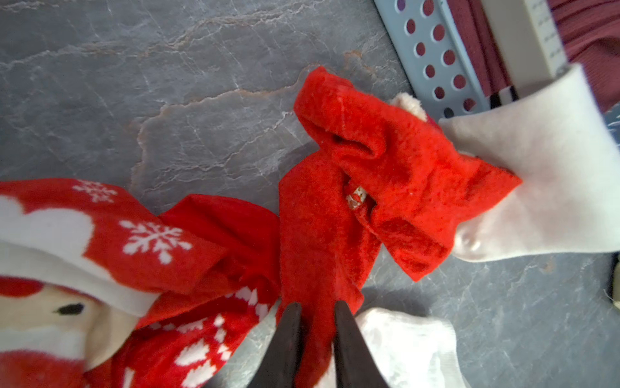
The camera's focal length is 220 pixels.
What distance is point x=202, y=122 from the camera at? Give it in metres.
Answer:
0.128
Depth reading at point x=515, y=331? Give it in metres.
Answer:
0.195
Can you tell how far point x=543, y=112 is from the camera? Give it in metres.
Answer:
0.092
